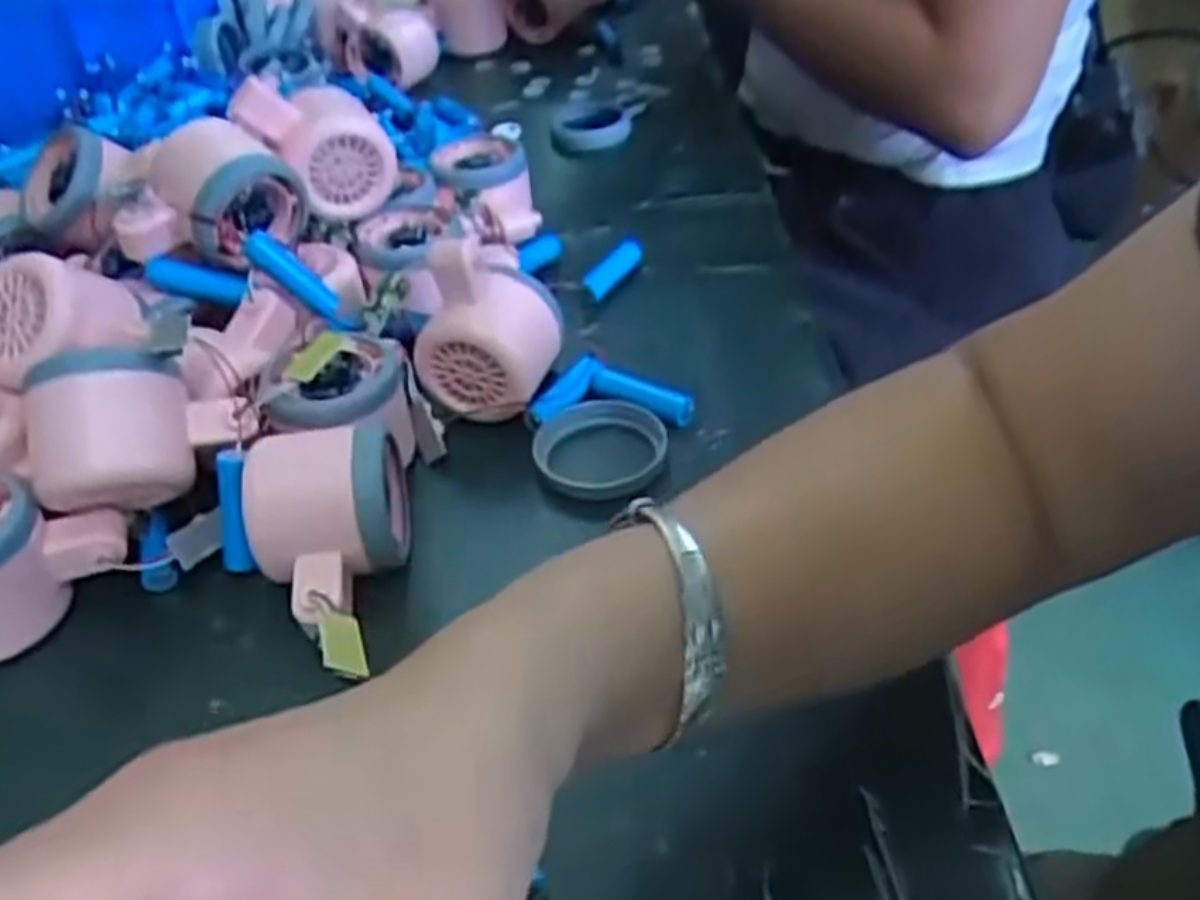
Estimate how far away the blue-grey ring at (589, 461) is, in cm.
45.6
